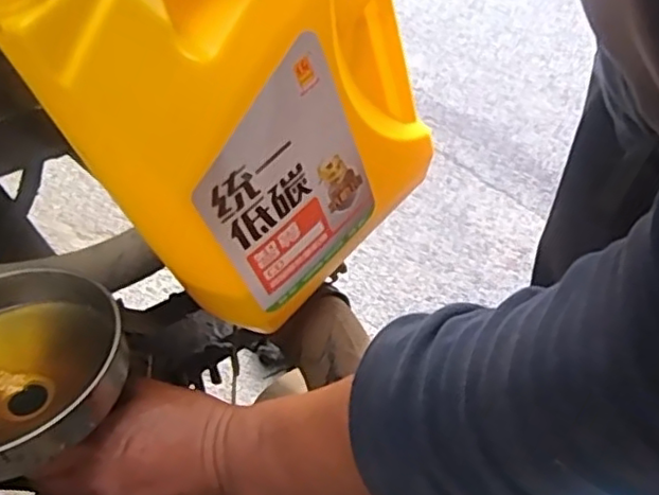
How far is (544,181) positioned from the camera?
6.315ft

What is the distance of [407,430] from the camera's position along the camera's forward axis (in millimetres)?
261

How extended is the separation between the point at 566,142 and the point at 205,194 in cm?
188.4

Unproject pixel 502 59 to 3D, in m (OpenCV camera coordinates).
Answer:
(0.618, -0.666, 2.480)

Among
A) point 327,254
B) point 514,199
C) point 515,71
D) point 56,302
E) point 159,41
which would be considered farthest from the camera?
point 515,71

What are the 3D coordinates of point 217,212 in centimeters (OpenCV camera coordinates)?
(-6.4, -1.9, 37.5)

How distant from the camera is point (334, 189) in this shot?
0.43 metres

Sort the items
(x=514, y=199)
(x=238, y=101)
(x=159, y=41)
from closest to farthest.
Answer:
(x=159, y=41)
(x=238, y=101)
(x=514, y=199)

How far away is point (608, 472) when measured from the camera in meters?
0.21

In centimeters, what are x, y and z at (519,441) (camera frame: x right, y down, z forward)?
(6.5, 6.7, 22.6)

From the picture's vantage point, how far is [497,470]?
0.23 meters

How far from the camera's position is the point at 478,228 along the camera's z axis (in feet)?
5.84

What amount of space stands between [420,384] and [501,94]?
2158 mm

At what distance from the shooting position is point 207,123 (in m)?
0.35

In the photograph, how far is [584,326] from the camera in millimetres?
228

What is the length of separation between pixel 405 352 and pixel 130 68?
0.610 feet

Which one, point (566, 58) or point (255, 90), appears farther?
point (566, 58)

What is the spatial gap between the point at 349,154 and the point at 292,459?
19.3cm

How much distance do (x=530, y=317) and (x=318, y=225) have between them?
20.3 cm

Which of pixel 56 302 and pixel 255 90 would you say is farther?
pixel 56 302

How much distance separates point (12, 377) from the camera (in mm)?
375

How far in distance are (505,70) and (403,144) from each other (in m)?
2.09

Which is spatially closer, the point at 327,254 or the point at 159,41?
the point at 159,41
